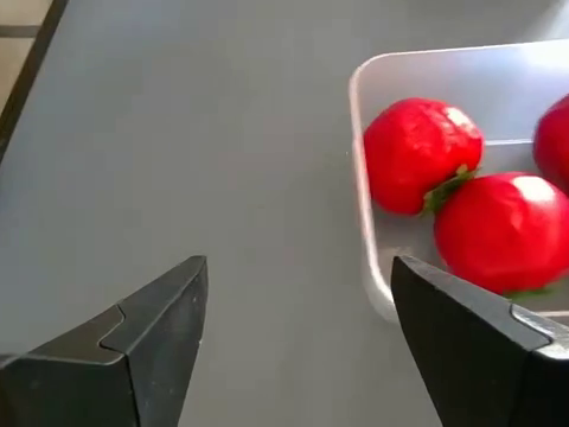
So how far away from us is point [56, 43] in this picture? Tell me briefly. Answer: Point [56, 43] is at a depth of 0.357 m.
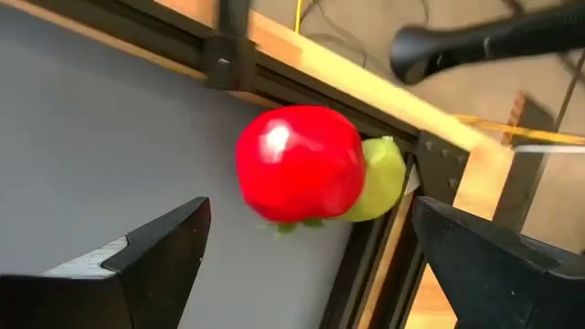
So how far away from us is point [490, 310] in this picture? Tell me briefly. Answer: Point [490, 310] is at a depth of 0.072 m.
